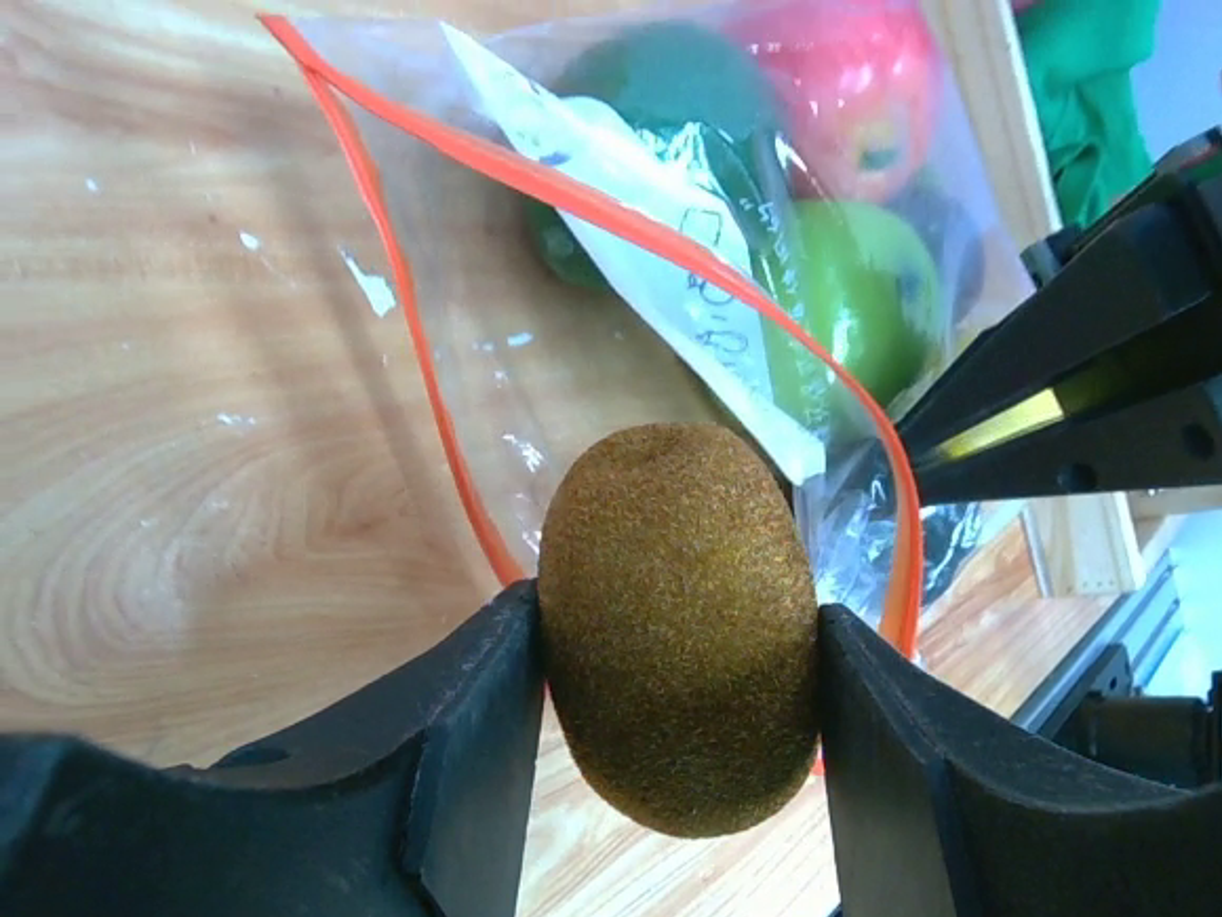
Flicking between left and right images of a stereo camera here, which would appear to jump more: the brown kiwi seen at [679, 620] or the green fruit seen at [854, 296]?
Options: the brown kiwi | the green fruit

the brown kiwi

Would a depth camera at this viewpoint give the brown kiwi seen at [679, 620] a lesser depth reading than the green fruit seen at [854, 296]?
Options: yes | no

yes

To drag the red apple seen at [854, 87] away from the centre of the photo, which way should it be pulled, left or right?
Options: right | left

right

